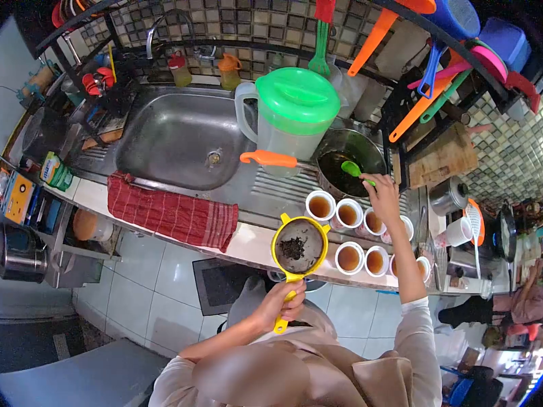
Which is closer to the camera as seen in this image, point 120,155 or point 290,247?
point 290,247

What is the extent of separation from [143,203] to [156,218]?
0.06 m

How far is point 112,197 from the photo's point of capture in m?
0.48

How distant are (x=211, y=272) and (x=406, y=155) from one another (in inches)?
47.67

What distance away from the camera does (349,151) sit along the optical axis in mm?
568

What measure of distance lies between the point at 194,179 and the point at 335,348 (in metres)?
0.60

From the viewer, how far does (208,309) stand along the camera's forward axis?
117.9 cm

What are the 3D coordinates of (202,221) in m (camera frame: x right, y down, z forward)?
(-0.169, 0.043, 0.493)

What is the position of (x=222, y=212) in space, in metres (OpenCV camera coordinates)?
(-0.120, 0.022, 0.501)

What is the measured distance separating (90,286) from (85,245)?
0.49m

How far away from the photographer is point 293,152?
0.47 metres

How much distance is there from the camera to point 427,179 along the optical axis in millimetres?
384

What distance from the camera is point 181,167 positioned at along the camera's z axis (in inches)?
26.01

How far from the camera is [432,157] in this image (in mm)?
373

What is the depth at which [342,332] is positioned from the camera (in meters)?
1.19

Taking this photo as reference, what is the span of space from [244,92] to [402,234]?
1.373ft

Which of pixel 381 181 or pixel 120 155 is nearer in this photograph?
pixel 381 181

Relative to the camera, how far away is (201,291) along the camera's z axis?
1220 mm

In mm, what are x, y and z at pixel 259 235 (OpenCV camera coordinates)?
(-28, 74, 486)

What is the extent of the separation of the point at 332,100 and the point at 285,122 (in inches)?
3.86
